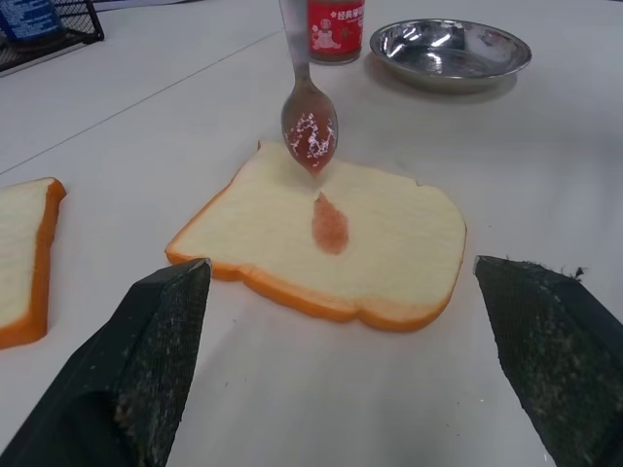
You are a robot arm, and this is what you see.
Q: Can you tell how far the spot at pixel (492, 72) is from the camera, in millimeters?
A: 348 millimeters
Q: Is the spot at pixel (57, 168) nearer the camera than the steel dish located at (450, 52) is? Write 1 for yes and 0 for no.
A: 1
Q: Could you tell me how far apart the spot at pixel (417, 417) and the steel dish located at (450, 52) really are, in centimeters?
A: 36.1 centimeters
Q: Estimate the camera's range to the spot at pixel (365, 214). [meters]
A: 0.207 meters
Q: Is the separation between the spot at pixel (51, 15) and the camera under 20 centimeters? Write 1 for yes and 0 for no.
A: 0
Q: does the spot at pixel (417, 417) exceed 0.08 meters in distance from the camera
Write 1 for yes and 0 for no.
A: 1
